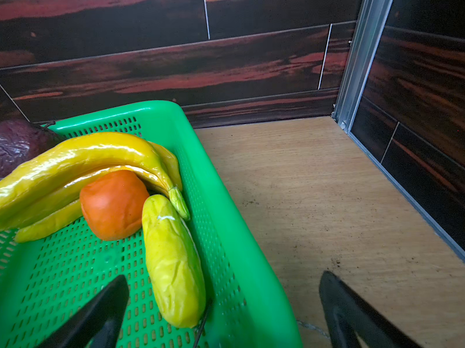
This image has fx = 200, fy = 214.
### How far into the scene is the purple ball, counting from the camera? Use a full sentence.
In camera coordinates, the purple ball has a depth of 205mm.

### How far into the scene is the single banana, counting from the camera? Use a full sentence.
In camera coordinates, the single banana has a depth of 152mm.

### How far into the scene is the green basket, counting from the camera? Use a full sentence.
In camera coordinates, the green basket has a depth of 109mm.

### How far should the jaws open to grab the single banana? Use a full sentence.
The real width of the single banana is roughly 42mm.

